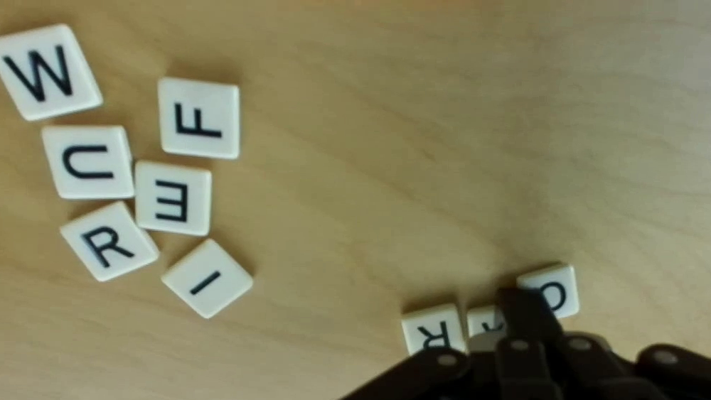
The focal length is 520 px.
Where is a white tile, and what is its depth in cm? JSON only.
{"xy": [38, 55], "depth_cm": 12.2}
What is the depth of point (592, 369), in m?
0.117
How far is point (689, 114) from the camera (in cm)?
15.6
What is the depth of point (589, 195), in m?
0.162
